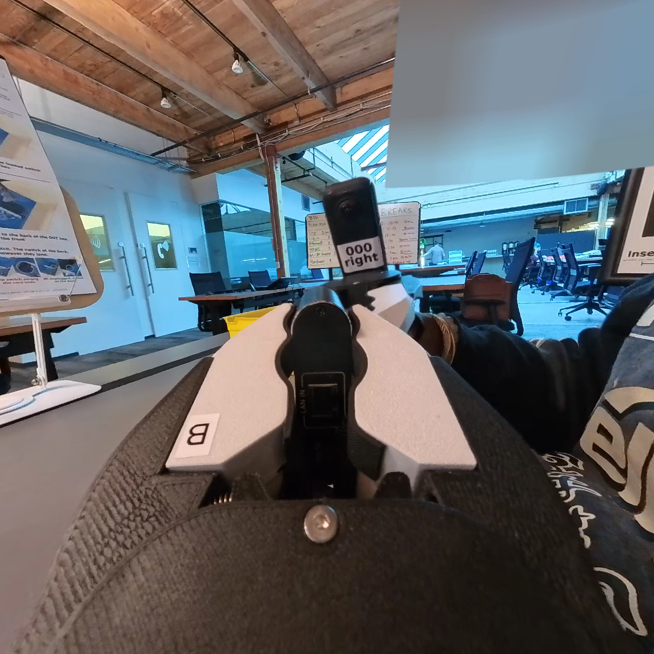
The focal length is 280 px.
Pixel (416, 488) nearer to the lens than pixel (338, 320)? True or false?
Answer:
True.
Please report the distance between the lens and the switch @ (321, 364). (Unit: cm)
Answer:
Approx. 10.3 centimetres.
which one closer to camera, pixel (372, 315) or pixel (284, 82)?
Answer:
Pixel (372, 315).
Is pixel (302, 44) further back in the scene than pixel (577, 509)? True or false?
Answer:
True.
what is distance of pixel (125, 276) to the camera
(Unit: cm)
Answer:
Approx. 444.6 centimetres.
